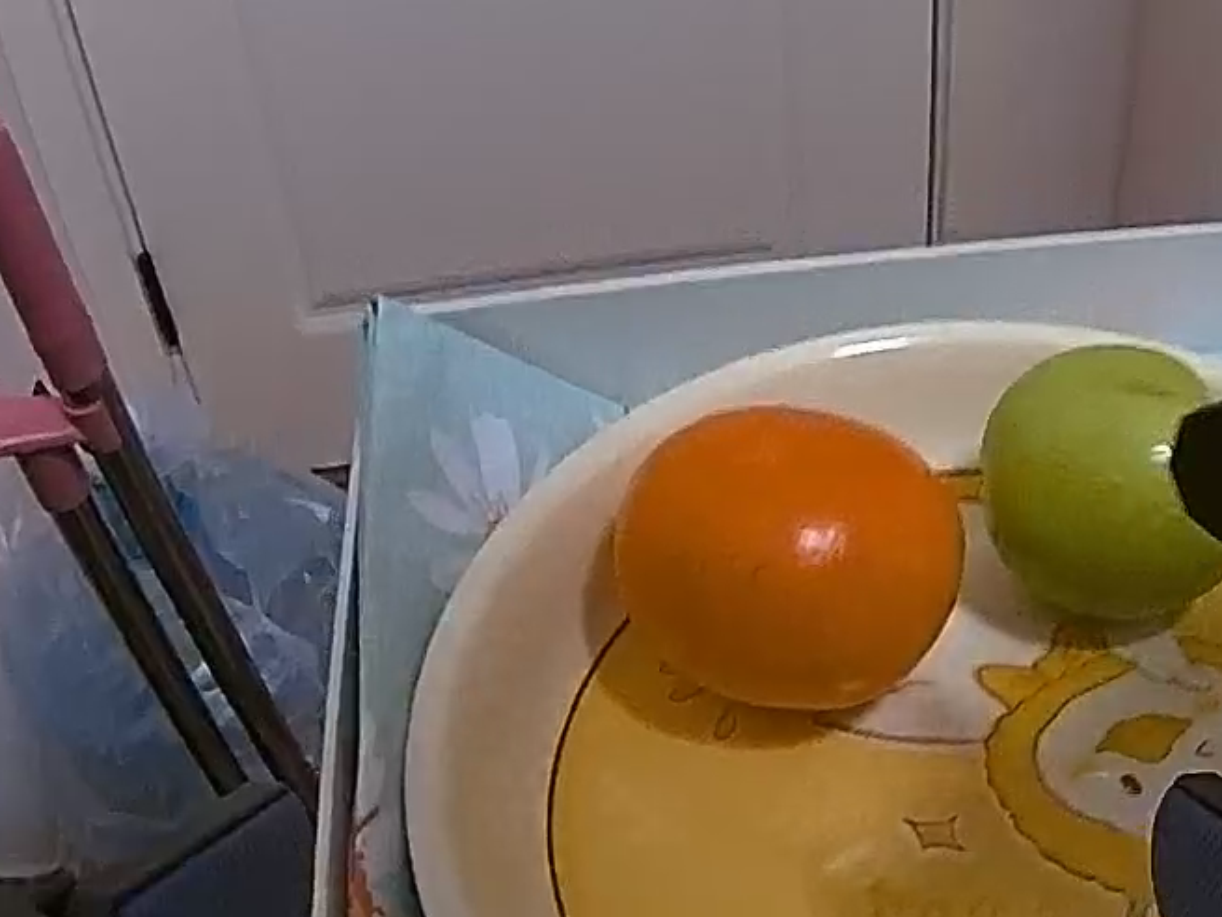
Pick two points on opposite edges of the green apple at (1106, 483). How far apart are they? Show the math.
Actual span: about 5.3 cm
Edge pixels: (1090, 346), (1123, 627)
Span in the image = sqrt((1123 - 1090)^2 + (627 - 346)^2) = 283 px
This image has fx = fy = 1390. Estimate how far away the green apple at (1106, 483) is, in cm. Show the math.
Distance = focal length * actual span / span in the image = 1390 * 5.3 / 283 = 26.0 cm
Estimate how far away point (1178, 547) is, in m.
0.240
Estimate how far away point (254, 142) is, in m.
1.177
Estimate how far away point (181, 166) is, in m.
1.180
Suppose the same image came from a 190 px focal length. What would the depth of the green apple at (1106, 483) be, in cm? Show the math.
Distance = focal length * actual span / span in the image = 190 * 5.3 / 283 = 3.6 cm
